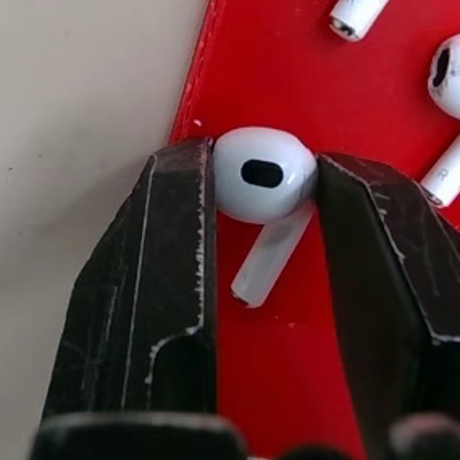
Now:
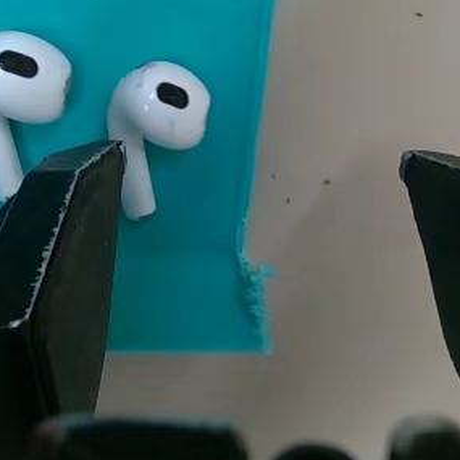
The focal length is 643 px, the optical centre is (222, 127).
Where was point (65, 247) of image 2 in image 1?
on the gripper
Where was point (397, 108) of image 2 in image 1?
out of view
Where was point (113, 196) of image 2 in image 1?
on the gripper
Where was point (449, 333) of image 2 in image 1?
on the gripper
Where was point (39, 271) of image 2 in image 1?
on the gripper
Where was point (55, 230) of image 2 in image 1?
on the gripper
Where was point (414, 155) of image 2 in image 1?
on the gripper
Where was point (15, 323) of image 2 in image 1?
on the gripper
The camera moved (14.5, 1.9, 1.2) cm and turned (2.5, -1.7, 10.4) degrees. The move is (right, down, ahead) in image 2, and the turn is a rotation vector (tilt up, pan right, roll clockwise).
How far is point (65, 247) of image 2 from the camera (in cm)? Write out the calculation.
Match in image 1: it moves with the camera, so can't triangulate
Depth by eye ≈ 6.7 cm
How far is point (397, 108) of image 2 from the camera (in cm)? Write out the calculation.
Match in image 1: out of view, so can't triangulate
Depth by eye ≈ 12.1 cm
